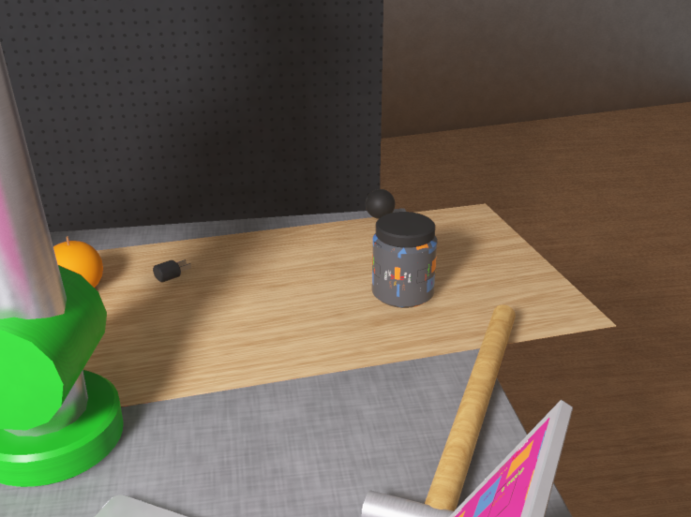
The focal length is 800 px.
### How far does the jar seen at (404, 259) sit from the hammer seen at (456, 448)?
0.269 m

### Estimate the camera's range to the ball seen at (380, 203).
1.121 m

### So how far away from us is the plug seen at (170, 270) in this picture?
0.980 m

